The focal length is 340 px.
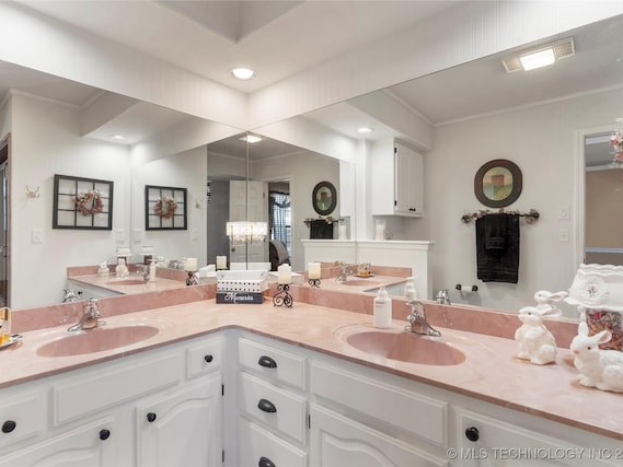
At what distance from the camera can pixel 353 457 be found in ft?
3.80

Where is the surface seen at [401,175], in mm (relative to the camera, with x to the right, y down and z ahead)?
(460, -300, 1754)

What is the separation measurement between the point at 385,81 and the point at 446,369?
1402 mm

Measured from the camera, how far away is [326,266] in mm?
2135

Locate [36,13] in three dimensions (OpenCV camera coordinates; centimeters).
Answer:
(-124, -100, 146)

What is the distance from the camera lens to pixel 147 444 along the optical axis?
1.26m

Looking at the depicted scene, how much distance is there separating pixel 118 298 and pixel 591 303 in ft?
6.51

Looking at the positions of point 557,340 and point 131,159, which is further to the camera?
point 131,159

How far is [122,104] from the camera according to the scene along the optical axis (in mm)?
1766

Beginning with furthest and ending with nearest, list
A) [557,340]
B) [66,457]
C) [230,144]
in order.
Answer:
1. [230,144]
2. [557,340]
3. [66,457]

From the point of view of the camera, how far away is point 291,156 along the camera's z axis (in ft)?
7.54

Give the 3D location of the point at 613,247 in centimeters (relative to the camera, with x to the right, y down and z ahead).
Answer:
(105, 5, 122)

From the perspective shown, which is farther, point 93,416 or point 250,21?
point 250,21

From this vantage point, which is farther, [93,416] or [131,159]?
[131,159]

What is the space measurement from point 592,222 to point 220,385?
1646mm

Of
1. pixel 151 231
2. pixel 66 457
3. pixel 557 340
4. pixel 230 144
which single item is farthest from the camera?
pixel 230 144

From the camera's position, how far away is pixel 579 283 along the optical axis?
1.13m

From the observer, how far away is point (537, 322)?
1164mm

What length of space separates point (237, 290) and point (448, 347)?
1.25m

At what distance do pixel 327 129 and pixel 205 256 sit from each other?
117cm

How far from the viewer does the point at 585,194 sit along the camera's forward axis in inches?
50.1

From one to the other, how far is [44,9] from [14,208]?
35.6 inches

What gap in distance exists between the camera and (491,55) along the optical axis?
1.47 metres
